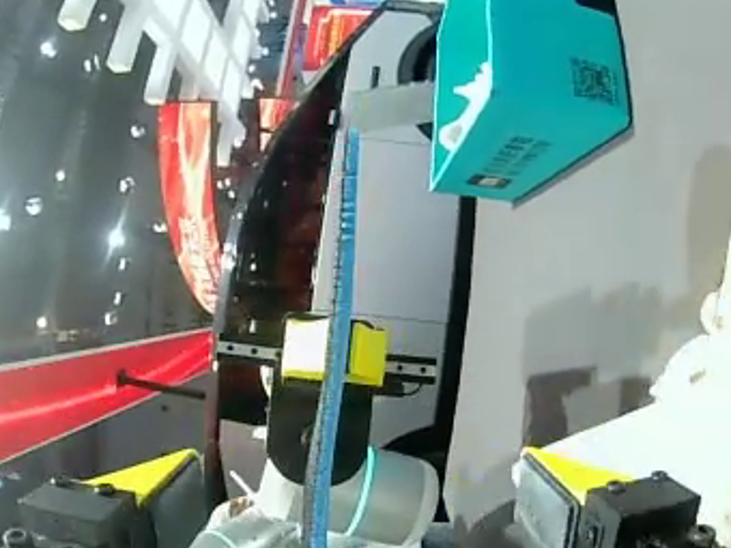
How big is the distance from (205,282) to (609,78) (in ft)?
22.321

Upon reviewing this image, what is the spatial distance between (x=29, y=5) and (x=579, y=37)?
22.034ft

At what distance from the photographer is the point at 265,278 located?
2713 mm

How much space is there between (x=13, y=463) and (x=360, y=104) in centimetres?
646.3

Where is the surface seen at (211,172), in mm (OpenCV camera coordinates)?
(-2356, -1574, 6648)

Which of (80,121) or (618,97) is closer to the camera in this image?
(618,97)

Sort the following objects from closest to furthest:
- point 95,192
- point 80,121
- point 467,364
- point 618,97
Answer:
point 618,97, point 467,364, point 80,121, point 95,192

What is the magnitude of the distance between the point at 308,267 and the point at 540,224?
2244 millimetres

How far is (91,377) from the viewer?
5633 millimetres

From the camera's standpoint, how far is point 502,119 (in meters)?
0.393

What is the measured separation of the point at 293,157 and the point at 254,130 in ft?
14.942

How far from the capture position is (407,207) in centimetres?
263.0

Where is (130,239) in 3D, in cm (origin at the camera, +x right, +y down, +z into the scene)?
(-367.9, -57.2, 648.1)

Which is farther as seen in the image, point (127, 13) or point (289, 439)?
point (127, 13)

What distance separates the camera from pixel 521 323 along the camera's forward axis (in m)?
0.624

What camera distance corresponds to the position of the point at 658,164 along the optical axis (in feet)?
1.013

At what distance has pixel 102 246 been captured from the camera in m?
5.939

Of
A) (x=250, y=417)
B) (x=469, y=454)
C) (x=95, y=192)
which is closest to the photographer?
(x=469, y=454)

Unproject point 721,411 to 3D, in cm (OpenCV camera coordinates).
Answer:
(12.6, 4.7, 11.9)

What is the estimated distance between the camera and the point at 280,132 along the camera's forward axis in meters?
2.654

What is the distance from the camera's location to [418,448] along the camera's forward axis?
251.9 cm

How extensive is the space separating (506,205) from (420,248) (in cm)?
185.8

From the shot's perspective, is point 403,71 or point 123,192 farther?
point 123,192
